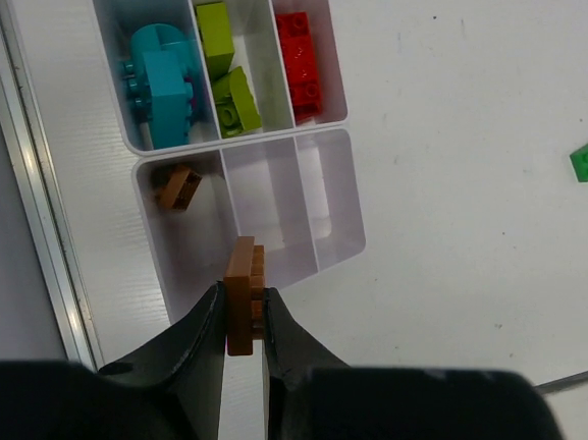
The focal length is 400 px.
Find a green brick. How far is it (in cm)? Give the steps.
Pixel: (580, 162)
Opposite edges: (578, 149), (578, 180)
Size in pixels = 180 - 149 = 31 px
Real size ≈ 3.2 cm
Distance from the camera = focal length · real size / size in pixels = 400 · 3.2 / 31 = 41.3 cm
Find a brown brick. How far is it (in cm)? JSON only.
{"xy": [241, 264], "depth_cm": 15.6}
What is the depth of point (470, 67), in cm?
36.6
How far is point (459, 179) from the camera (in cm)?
38.2
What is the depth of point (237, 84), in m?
0.29
